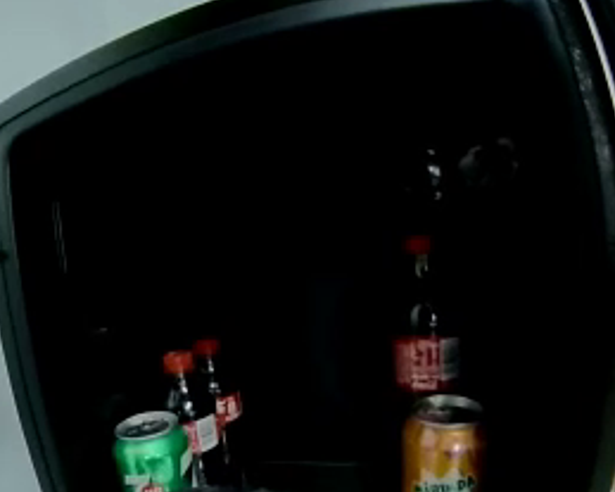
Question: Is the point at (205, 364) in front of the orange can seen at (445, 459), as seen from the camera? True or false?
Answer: False

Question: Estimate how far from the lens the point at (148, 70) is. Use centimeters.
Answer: 18.2 centimeters

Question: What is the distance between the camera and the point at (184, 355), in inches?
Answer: 12.1 inches

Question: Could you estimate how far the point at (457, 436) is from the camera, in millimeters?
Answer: 211 millimeters

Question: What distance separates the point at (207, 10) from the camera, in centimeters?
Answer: 17.9 centimeters

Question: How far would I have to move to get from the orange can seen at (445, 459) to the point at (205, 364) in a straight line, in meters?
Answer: 0.253 meters

